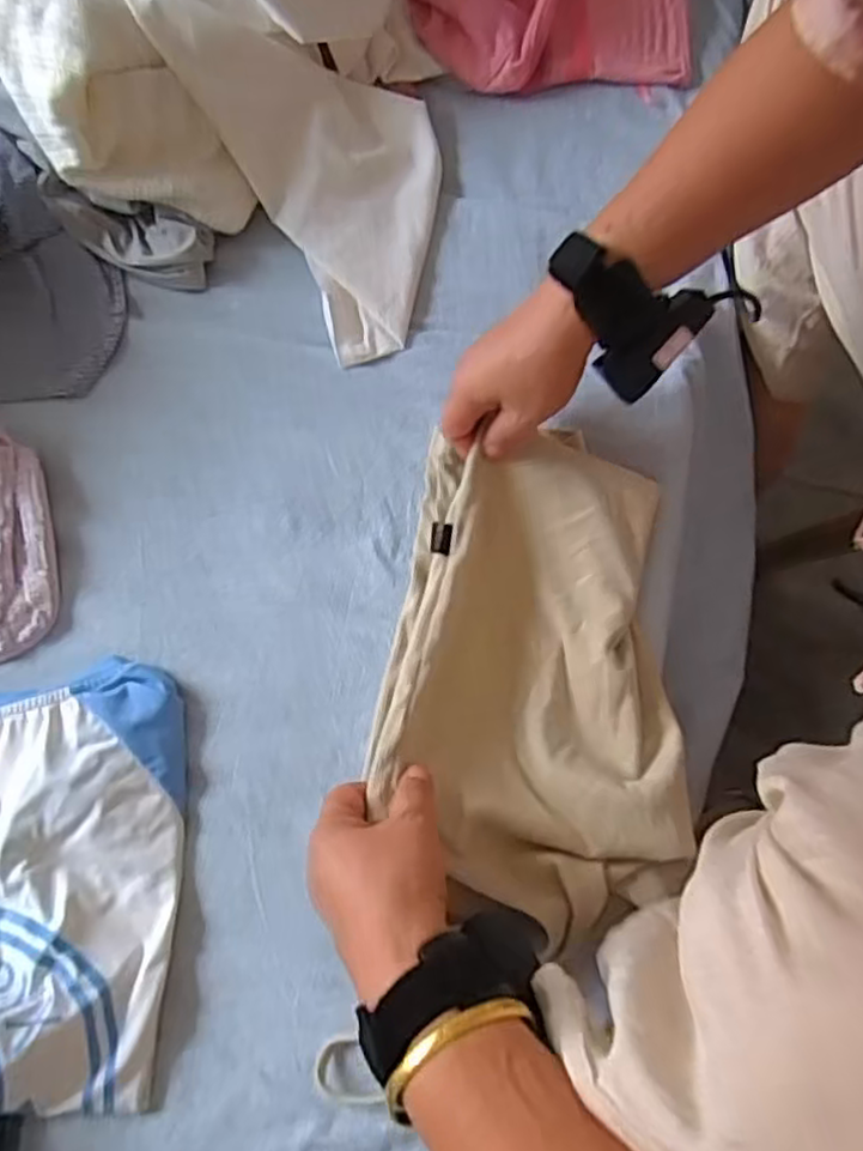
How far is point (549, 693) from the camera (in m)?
0.462
